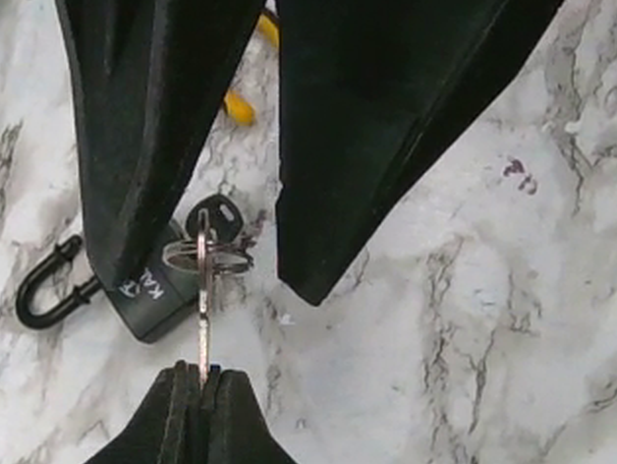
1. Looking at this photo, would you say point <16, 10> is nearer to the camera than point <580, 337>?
No
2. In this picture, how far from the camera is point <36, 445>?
About 384 mm
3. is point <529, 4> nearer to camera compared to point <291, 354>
Yes
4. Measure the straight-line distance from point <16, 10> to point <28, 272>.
About 181 mm
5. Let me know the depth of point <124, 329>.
About 397 mm
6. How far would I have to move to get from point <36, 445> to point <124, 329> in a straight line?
About 76 mm
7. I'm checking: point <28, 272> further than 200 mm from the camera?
Yes
